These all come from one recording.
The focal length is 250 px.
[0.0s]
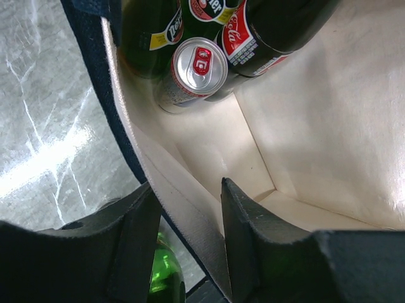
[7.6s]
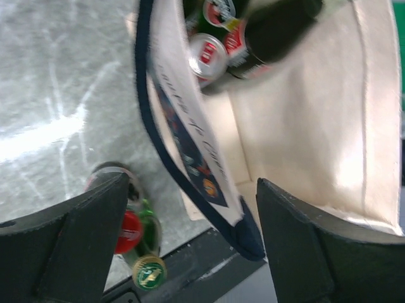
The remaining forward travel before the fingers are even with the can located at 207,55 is 7 inches.
